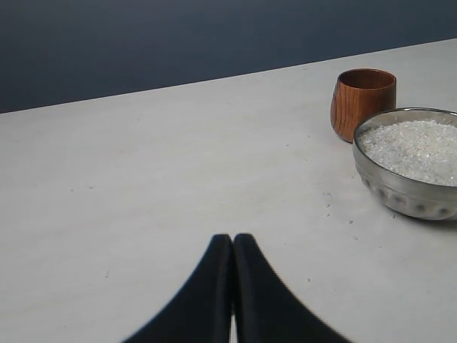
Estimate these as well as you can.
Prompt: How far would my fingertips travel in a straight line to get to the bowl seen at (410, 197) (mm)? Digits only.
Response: 250

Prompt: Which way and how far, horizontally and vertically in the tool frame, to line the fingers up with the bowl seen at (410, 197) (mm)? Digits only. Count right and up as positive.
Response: (153, -66)

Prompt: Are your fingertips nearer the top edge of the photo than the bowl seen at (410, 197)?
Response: no

